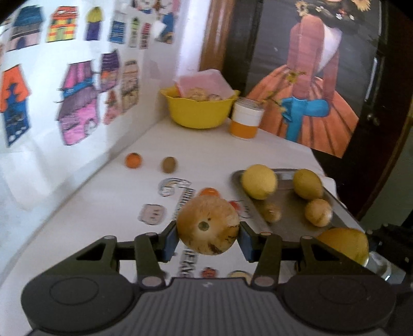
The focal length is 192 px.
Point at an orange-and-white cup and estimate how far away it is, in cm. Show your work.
Location: (246, 121)
Opposite edges: (231, 114), (260, 123)
Apparent size = √((260 − 231)² + (123 − 114)²) = 30 px
Actual size ≈ 8.1 cm
Depth = focal length × actual size ÷ apparent size = 192 × 8.1 ÷ 30 = 51.8 cm
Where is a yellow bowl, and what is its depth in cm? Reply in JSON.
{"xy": [198, 111], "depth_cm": 44.8}
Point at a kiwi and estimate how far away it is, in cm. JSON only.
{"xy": [169, 164], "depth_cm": 32.3}
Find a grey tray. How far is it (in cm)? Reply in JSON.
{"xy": [289, 214], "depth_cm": 28.9}
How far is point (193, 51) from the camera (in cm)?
52.5
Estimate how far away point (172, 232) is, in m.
0.122
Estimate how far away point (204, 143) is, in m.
0.451
